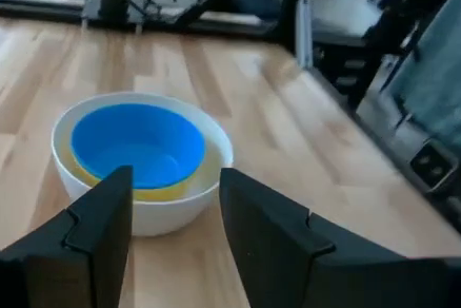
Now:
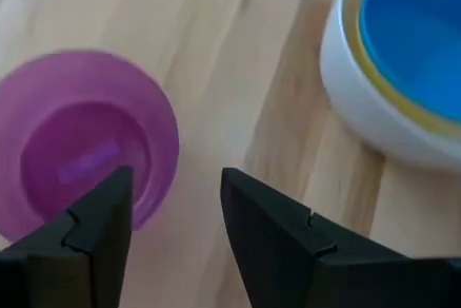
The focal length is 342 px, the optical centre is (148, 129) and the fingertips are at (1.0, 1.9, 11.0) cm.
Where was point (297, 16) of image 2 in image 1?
[49, 163]
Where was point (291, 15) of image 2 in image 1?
[44, 163]
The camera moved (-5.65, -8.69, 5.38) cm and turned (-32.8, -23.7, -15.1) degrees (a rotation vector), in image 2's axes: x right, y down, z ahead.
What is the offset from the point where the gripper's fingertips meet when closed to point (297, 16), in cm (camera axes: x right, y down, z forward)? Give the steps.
Match in image 1: (49, 163)
Lens distortion: small
Corrected for the turn = (49, 163) rotated by (32.8, 23.7, 15.1) degrees = (215, -55)
Disparity in x = 215 - 297 = -82 px
Pixels from centre = 215 - 148 = 67 px
Depth = (focal length * move right - pixels from centre * move ahead) / disparity = (342 * (-5.65) - 67 * 5.38) / (-82) = (-1932.3 - 360.46) / (-82) = -2292.76 / (-82) = 28.0 cm
Right of the camera ~ 12.3 cm
Down from the camera ~ -9.3 cm
Offset = (right, down, depth) - fingertips = (12.3, -9.3, 28.0) - (1.0, 1.9, 11.0) = (11.3, -11.2, 17.0) cm
Would closing now pinch that exact spot? no
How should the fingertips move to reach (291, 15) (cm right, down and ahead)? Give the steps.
Match in image 1: (44, 163)
Lens distortion: small
Corrected for the turn = (44, 163) rotated by (32.8, 23.7, 15.1) degrees = (210, -56)
Disparity in x = 210 - 291 = -81 px
Pixels from centre = 210 - 148 = 62 px
Depth = (focal length * move right - pixels from centre * move ahead) / disparity = (342 * (-5.65) - 62 * 5.38) / (-81) = (-1932.3 - 333.56) / (-81) = -2265.86 / (-81) = 28.0 cm
Right of the camera = (x - centre x) * depth / focal length = (291 - 148) * 28.0 / 342 = 11.7 cm
Down from the camera = (y - centre y) * depth / focal length = (15 - 129) * 28.0 / 342 = -9.3 cm
Offset = (right, down, depth) - fingertips = (11.7, -9.3, 28.0) - (1.0, 1.9, 11.0) = (10.7, -11.2, 17.0) cm
Would closing now pinch that exact spot? no
